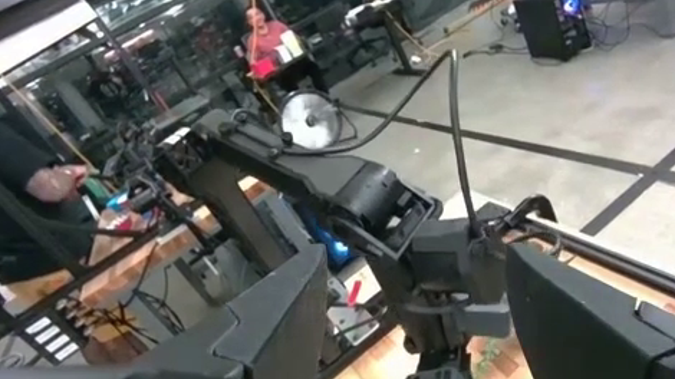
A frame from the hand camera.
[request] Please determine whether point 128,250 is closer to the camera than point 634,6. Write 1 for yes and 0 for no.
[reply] 1
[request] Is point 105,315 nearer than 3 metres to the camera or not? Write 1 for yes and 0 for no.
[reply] 1
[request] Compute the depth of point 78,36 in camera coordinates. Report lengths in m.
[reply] 4.46
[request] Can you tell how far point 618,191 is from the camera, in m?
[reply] 1.92
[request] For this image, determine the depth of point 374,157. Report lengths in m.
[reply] 3.53
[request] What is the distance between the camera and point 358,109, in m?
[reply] 4.66
